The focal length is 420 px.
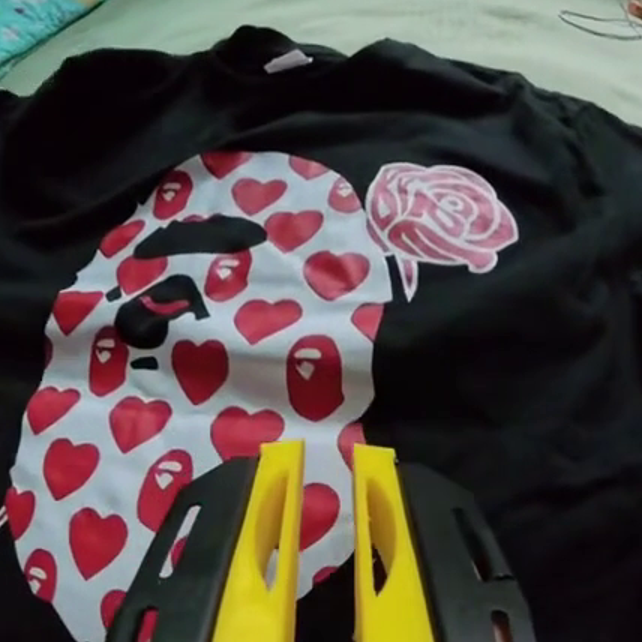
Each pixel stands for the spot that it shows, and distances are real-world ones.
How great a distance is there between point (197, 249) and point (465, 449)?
0.698 feet

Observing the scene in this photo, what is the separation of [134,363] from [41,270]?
139 millimetres

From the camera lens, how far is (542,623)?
12.7 centimetres

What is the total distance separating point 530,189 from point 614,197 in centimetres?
5.9

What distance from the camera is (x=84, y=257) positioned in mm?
301

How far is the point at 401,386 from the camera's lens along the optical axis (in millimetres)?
201

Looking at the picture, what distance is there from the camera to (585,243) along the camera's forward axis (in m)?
0.225

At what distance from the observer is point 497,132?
0.312m

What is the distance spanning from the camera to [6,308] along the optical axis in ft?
0.909

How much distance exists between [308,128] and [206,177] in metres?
0.088

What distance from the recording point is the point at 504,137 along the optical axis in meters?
0.306

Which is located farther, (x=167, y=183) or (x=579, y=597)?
(x=167, y=183)

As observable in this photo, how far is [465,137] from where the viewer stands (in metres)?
0.313

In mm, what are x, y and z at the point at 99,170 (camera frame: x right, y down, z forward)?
(-196, -148, 353)

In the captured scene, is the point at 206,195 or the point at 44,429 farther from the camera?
the point at 206,195

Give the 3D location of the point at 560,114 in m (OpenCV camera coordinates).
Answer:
(0.189, -0.185, 0.307)

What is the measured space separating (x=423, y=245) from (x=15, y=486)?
292 mm

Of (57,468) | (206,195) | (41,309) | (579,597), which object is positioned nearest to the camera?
(579,597)

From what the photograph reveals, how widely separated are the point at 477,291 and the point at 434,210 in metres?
0.073

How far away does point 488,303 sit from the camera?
21.3 centimetres

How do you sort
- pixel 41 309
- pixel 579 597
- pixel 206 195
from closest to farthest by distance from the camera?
pixel 579 597
pixel 41 309
pixel 206 195

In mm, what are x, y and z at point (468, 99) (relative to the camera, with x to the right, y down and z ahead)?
(120, -196, 334)

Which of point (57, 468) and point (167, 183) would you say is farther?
point (167, 183)
